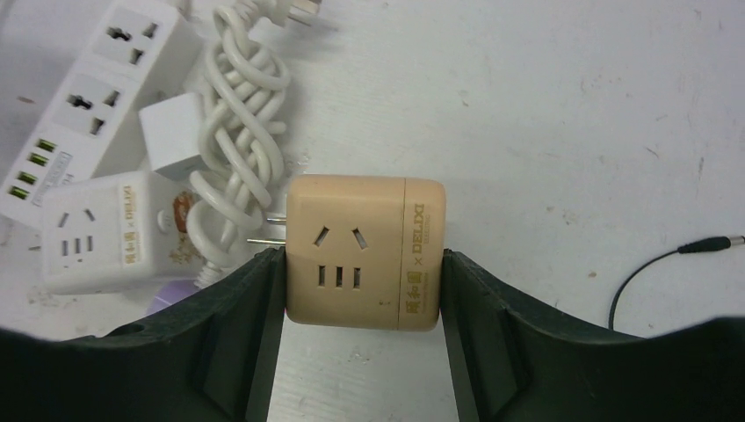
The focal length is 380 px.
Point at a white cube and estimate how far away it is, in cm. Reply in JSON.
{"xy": [105, 230], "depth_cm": 18.5}
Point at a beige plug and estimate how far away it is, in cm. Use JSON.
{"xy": [351, 251], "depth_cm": 13.3}
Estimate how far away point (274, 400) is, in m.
0.222
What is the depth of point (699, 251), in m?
0.225
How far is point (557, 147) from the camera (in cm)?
24.4
